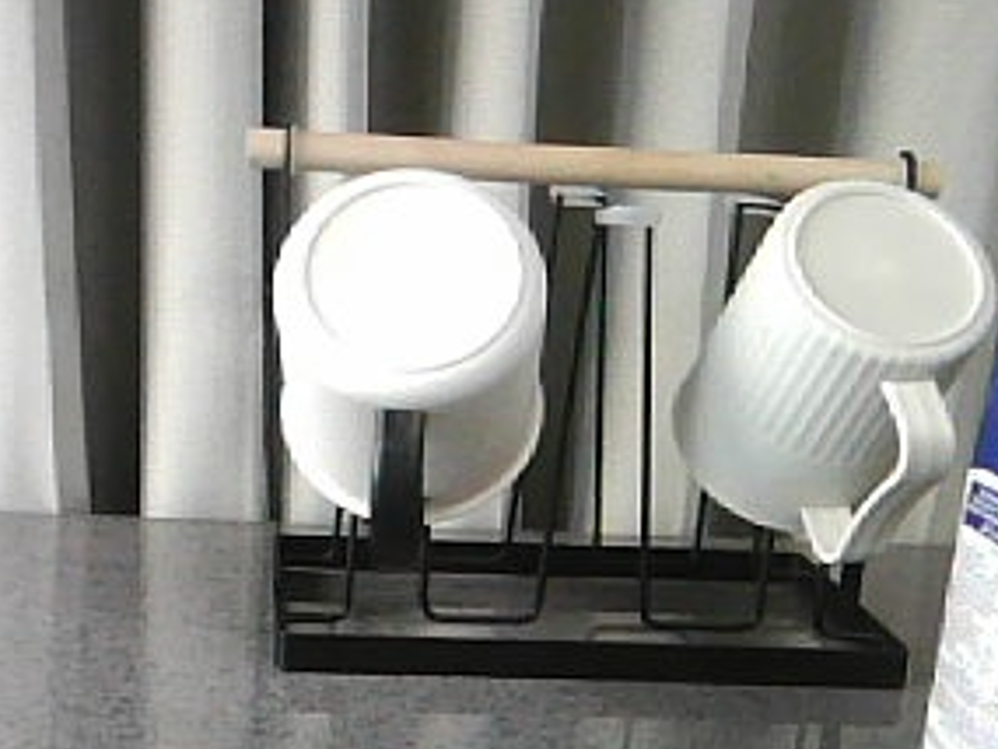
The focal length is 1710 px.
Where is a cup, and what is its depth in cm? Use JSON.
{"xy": [810, 411], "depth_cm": 55.7}
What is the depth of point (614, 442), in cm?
78.6
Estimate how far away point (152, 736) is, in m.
0.537
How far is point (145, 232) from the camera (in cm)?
76.0
